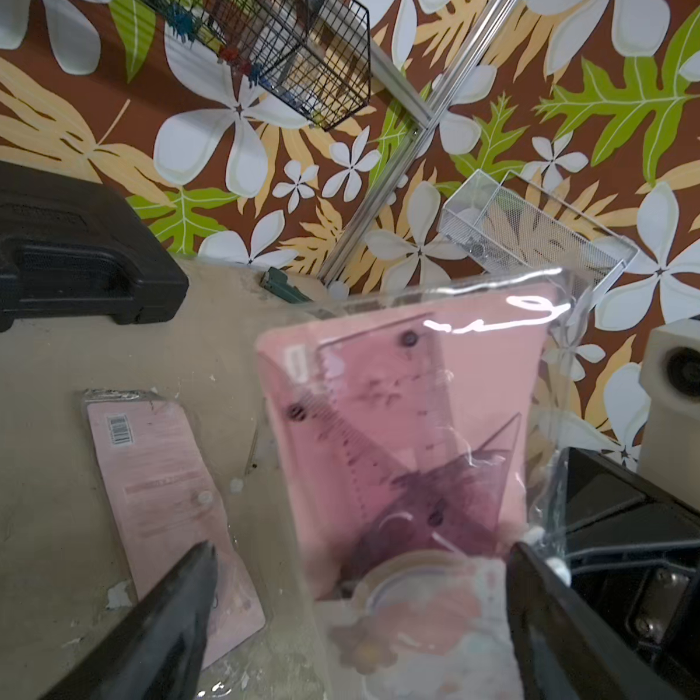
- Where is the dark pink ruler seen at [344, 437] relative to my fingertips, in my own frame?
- left by 5 millimeters; up by 24 millimeters; forward by 15 millimeters
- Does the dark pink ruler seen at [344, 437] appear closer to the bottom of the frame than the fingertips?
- no
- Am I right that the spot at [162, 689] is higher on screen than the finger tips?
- no
